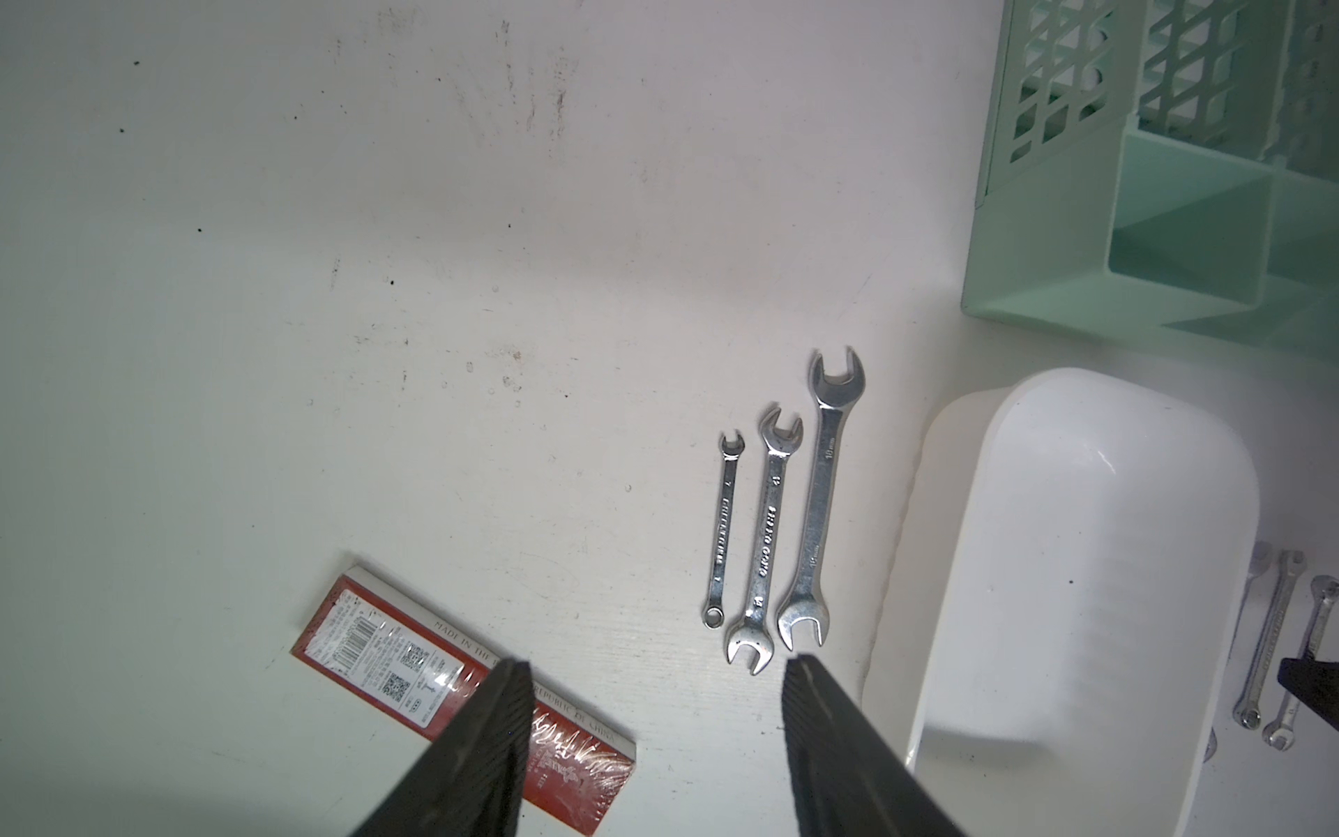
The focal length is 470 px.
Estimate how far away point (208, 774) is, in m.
0.259
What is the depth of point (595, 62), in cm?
27.8
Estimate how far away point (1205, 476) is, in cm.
24.8
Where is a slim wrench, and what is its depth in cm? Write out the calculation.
Pixel: (713, 617)
Opposite edges: (713, 628), (732, 442)
Size in pixels = √((732 − 713)² + (628 − 442)²) = 187 px
True size ≈ 10.8 cm
Distance = focal length × true size / size in pixels = 470 × 10.8 / 187 = 27.1 cm
